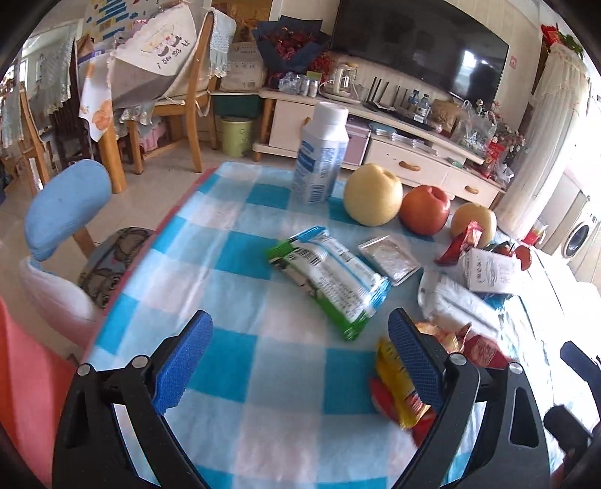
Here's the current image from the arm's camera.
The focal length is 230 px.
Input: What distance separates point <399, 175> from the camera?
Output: 127.1 cm.
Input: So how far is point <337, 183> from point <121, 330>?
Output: 35.4 cm.
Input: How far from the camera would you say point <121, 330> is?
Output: 14.1 cm.
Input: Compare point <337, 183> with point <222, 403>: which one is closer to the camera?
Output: Point <222, 403>.
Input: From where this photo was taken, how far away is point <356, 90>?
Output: 116.1 cm.
